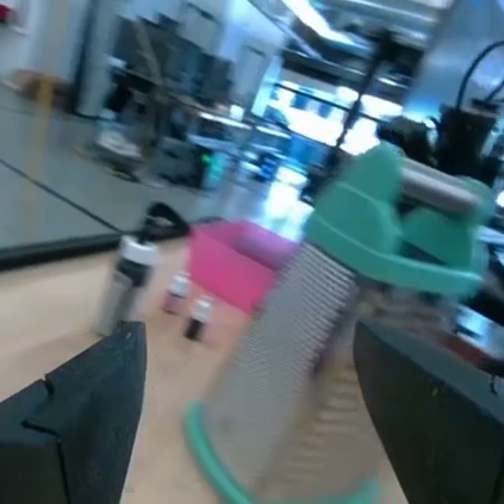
Q1. So that the arms' paths don't cross, which object should the right-hand arm in the image handle, the grater at (384, 268) or the white cap at (140, 252)?
A1. the grater

Q2. Reading the picture like a line of English text, which of the grater at (384, 268) or the white cap at (140, 252) would you reach first?
A2. the white cap

Q3. Consider two claims. First: the white cap at (140, 252) is farther from the lens than the grater at (384, 268). Second: the grater at (384, 268) is farther from the lens than the white cap at (140, 252). Which one is wrong, the second claim or the first claim?
A3. the second claim

